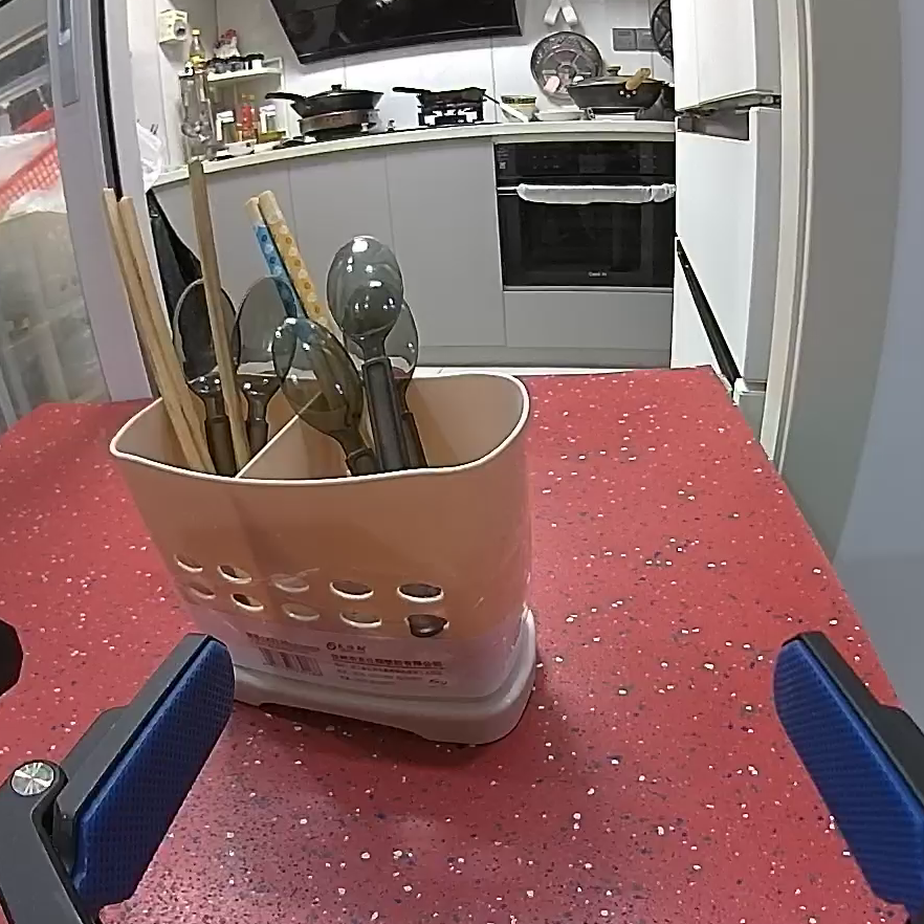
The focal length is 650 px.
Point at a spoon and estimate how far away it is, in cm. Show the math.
Location: (311, 363)
Opposite edges: (296, 412), (359, 381)
Size in the image = √((359 - 296)² + (412 - 381)²) = 70 px
Physical size ≈ 2.8 cm
Depth = focal length × physical size / size in the image = 650 × 2.8 / 70 = 26.0 cm
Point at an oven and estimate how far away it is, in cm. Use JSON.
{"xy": [585, 206], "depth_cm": 181.6}
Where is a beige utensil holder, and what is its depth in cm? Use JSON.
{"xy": [375, 594], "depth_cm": 21.7}
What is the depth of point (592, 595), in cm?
32.8
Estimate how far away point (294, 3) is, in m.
1.954
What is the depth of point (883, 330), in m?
0.409
